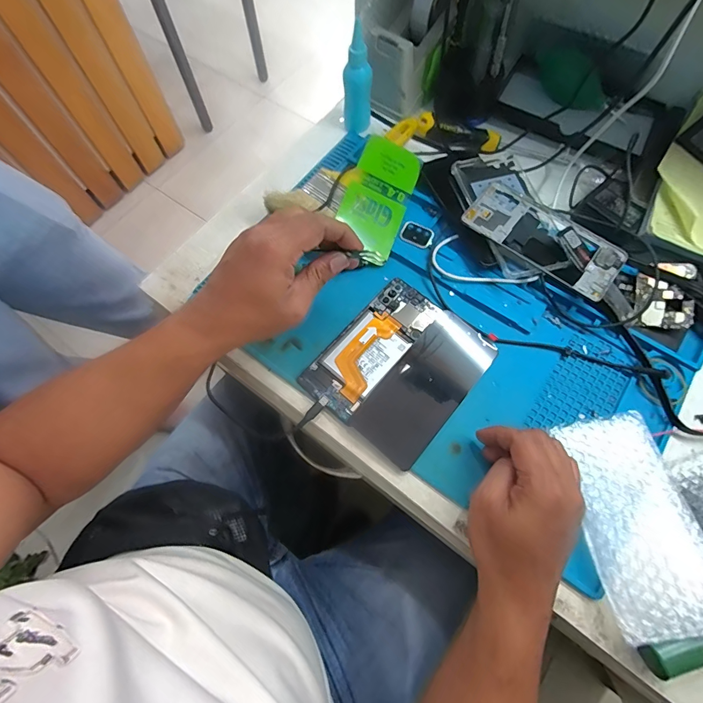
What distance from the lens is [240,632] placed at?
1.025ft

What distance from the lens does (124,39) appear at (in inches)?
45.15

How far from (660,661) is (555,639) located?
799 mm

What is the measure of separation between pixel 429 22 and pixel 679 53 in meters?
0.299

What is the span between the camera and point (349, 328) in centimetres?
40.5

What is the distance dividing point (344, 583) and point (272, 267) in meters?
0.415

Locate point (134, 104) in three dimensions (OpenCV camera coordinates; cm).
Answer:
(-71.3, -81.0, 127.4)

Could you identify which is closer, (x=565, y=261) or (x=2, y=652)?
(x=2, y=652)

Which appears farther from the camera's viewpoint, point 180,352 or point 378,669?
point 378,669

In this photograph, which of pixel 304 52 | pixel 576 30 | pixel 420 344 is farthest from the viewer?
pixel 304 52

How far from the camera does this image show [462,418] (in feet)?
1.220

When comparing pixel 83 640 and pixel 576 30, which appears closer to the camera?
pixel 83 640

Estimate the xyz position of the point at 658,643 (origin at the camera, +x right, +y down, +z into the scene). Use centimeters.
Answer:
(22.7, 21.6, 28.7)

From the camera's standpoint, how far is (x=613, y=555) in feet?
1.029

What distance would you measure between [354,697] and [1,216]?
73.3cm

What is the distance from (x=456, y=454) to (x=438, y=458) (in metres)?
0.018

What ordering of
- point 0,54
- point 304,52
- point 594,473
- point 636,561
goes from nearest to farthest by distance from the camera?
point 636,561
point 594,473
point 0,54
point 304,52

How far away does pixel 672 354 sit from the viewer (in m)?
0.391

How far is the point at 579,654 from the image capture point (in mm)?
870

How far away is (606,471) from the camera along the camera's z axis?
342 mm

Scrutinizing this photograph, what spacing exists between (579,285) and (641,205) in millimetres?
133

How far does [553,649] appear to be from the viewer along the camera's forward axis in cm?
89.9

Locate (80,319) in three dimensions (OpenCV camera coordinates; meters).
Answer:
(-0.508, -0.061, 0.728)
